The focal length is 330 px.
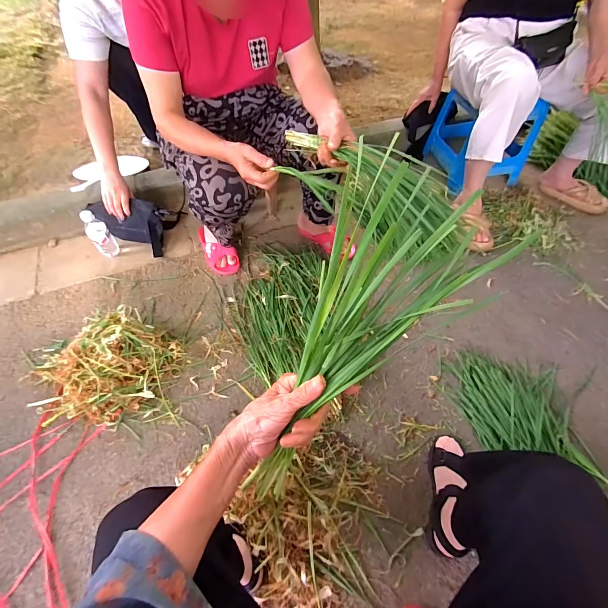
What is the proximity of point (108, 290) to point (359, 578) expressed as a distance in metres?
1.045

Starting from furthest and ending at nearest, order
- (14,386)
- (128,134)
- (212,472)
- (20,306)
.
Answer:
(128,134), (20,306), (14,386), (212,472)

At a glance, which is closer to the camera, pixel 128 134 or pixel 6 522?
pixel 6 522

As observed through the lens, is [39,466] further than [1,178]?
No

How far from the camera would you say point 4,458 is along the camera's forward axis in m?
0.793

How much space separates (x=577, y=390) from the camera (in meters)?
0.869

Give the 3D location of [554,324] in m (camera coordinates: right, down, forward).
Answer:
(0.753, 0.063, 0.994)

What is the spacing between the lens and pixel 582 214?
1.281 m

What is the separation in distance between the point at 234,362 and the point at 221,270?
344mm

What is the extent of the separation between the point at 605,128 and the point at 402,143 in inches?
26.64

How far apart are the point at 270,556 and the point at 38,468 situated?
23.39 inches

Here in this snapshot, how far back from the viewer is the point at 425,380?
882 mm

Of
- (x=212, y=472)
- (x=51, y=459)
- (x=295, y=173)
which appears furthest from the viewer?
(x=51, y=459)

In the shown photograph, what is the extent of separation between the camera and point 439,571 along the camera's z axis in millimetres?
656

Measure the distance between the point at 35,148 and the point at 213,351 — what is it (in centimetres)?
128.7

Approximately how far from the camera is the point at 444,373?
90.3 centimetres

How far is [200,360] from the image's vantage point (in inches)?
36.38

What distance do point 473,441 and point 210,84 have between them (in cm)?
107.4

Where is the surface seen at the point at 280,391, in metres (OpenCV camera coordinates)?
(-0.025, 0.095, 0.361)

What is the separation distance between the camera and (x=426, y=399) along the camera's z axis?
0.855 meters

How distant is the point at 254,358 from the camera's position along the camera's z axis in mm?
921

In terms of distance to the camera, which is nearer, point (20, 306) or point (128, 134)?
point (20, 306)

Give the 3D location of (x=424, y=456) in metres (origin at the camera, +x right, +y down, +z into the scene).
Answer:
(0.282, 0.357, 0.775)
